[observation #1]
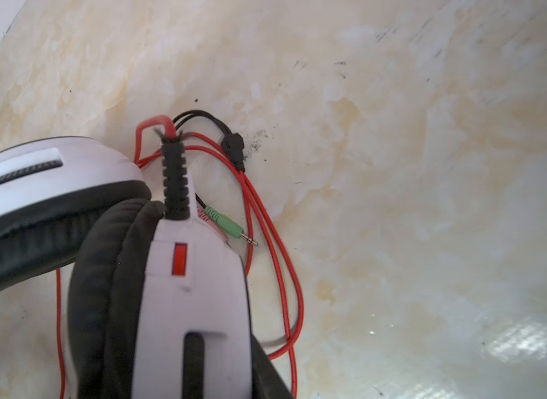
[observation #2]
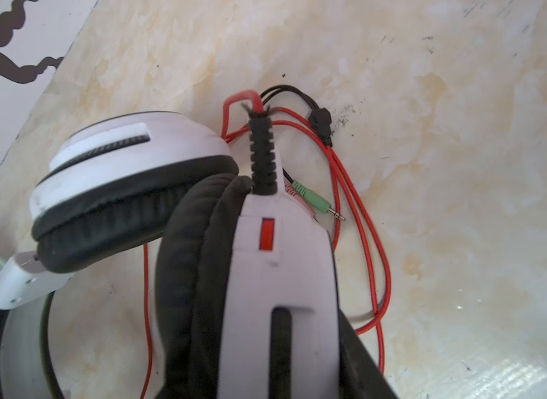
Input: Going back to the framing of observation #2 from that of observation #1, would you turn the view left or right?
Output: left
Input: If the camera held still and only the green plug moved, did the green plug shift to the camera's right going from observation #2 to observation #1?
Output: no
